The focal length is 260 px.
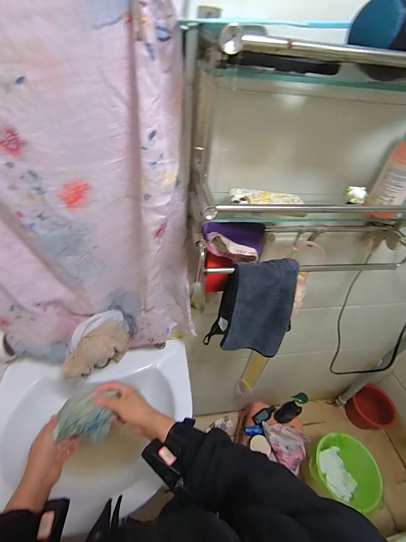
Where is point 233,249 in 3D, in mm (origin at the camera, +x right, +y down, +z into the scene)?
(62, -43, 523)

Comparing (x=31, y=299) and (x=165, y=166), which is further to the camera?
(x=31, y=299)

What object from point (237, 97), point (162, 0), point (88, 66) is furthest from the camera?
point (237, 97)

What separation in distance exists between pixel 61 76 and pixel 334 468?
5.136 feet

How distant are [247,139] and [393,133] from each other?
30.1 cm

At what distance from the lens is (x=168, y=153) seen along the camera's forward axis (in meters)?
0.430

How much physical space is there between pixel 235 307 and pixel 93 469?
552 mm

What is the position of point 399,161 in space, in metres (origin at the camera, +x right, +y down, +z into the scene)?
(0.359, -0.199, 0.475)

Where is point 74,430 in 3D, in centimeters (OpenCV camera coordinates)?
(-24.9, 31.0, 50.5)

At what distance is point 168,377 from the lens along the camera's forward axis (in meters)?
0.798

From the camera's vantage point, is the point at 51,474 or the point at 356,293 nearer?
the point at 51,474

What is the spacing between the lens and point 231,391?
1295mm

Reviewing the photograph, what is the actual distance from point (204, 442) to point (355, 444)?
996mm

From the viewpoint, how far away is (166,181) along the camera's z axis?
1.455ft

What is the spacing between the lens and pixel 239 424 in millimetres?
1382

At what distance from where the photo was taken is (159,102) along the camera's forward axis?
14.95 inches

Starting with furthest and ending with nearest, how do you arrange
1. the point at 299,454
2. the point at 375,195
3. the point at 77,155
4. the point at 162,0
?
1. the point at 299,454
2. the point at 375,195
3. the point at 77,155
4. the point at 162,0

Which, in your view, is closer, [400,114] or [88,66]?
[88,66]

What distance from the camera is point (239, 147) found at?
52.3 cm

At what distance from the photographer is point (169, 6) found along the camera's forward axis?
0.308 meters

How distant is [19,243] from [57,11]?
0.404 m

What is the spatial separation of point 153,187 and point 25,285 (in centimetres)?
37.1

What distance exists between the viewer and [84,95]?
37.4cm
